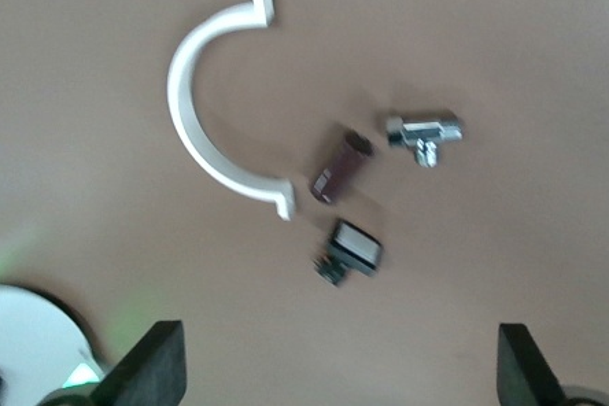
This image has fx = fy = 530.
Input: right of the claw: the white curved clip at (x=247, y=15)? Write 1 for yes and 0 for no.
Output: 0
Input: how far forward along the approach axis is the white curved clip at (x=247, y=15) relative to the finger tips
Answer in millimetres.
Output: 248 millimetres
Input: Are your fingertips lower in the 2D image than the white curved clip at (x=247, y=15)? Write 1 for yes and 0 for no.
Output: 1
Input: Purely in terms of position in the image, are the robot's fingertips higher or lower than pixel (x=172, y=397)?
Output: higher
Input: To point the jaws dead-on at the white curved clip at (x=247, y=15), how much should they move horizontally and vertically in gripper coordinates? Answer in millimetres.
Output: left by 86 millimetres, up by 143 millimetres
